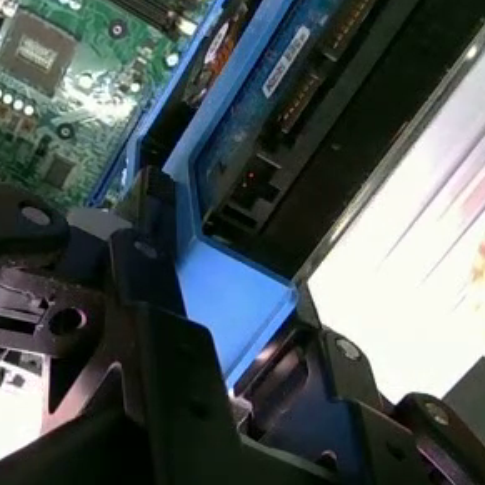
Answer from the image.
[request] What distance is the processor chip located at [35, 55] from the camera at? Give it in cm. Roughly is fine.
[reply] Its depth is about 42cm.
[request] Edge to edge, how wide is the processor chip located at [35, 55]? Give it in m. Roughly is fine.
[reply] I'd estimate 0.04m.
